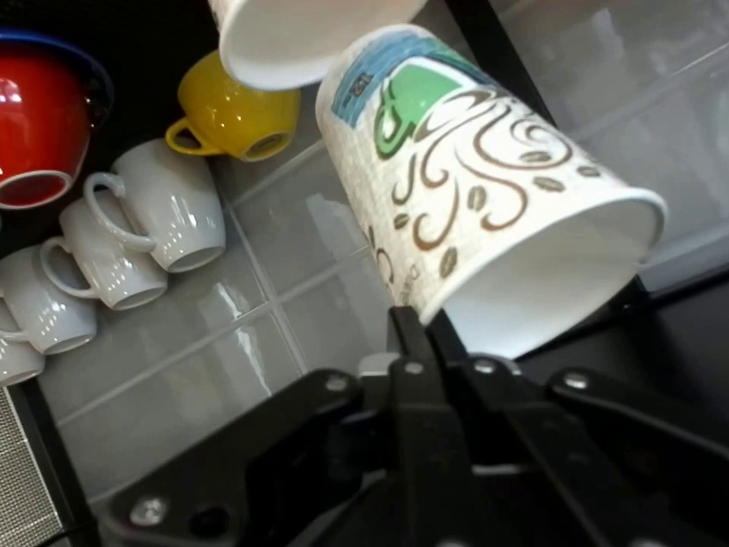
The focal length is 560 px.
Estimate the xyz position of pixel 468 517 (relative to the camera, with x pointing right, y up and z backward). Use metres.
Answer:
(0.014, -0.033, -0.076)

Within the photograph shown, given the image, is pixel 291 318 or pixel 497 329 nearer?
pixel 497 329

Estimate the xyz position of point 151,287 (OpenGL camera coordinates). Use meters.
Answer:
(-0.198, -0.013, -0.503)

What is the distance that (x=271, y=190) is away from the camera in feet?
1.67

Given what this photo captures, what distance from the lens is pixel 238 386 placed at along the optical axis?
1.805ft

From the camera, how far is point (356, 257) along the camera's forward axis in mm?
488

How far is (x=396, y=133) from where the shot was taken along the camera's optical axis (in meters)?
0.18

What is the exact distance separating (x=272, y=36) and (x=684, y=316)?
0.30m

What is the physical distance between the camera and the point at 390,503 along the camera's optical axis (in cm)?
8.8

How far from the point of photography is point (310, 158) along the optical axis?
493 mm

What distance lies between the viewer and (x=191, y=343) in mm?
561

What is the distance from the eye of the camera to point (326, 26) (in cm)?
22.1

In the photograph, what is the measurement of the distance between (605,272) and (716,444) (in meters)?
0.10

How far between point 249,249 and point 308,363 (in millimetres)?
122

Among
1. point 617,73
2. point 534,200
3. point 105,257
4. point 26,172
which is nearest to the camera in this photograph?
point 534,200

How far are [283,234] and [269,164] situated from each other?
0.213 feet

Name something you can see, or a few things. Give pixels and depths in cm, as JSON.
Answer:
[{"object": "brown-swirled white paper cup", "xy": [483, 175], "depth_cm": 15.6}]

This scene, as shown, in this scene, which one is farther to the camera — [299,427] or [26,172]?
[26,172]
